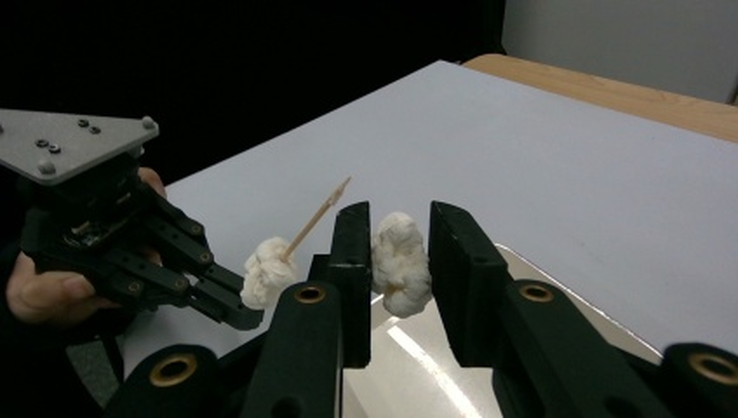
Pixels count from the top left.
[INFO] point (228,274) distance from lens: 23.7 centimeters
[INFO] farther from camera (point (241,244) vs point (301,164)): Point (301,164)
[INFO] closer: point (467,286) or point (427,199): Point (467,286)
